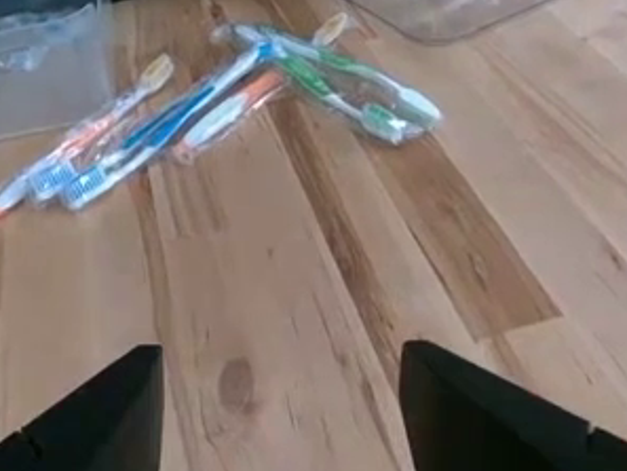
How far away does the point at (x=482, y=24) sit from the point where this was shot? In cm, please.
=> 52 centimeters.
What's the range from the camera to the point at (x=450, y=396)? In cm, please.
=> I'd estimate 9 centimeters.
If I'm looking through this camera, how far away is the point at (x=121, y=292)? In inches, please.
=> The camera is 14 inches from the point at (x=121, y=292).
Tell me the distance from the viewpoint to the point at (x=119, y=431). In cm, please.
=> The point at (x=119, y=431) sits about 7 centimeters away.
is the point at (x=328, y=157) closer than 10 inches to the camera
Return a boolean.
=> false
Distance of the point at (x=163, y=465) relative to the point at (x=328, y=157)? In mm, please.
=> approx 217 millimeters
